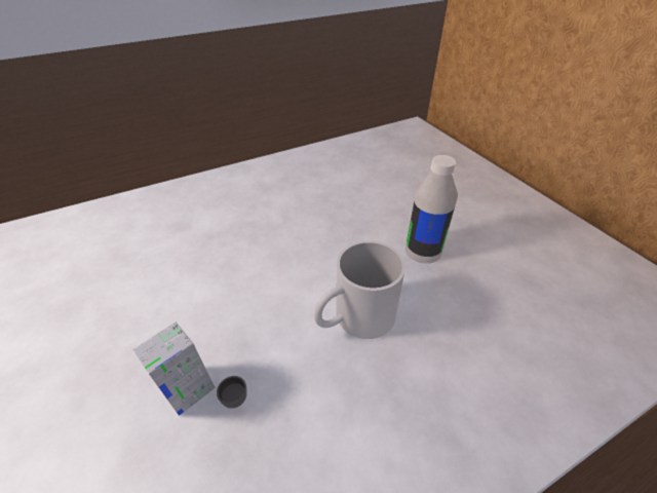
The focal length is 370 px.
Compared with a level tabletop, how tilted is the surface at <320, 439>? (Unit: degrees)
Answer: 0
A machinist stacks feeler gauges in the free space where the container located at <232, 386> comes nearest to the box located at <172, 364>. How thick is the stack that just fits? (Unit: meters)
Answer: 0.009
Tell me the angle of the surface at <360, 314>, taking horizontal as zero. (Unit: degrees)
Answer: 90
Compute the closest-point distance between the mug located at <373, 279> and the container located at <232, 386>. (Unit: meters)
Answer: 0.105
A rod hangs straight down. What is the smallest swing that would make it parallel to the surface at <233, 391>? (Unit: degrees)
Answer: 90
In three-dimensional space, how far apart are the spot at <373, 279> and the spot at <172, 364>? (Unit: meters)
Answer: 0.274
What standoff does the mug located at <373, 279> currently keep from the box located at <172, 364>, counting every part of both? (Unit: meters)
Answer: 0.133
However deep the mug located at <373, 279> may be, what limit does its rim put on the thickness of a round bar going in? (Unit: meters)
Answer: 0.075
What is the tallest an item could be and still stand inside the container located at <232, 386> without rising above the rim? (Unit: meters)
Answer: 0.012
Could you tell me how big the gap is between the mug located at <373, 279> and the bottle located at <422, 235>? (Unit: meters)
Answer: 0.090
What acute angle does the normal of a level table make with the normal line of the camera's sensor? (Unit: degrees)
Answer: 46
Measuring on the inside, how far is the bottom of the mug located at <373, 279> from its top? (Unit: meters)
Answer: 0.096
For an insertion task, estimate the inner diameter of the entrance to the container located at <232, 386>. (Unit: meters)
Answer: 0.029
